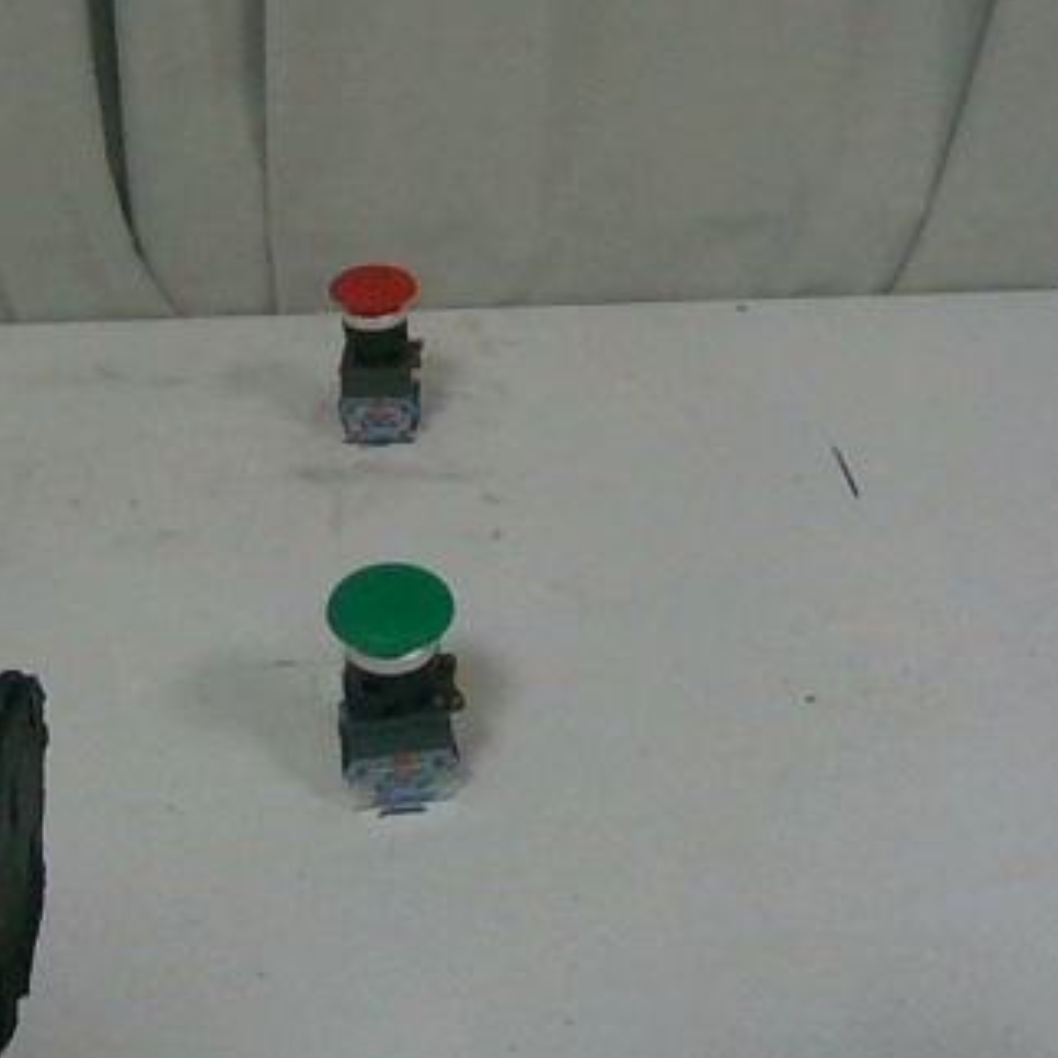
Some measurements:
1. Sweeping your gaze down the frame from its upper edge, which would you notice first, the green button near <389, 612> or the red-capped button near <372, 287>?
the red-capped button
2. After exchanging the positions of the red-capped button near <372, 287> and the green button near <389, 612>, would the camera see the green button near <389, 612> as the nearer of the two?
no
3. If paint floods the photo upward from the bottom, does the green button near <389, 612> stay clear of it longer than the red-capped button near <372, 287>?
no
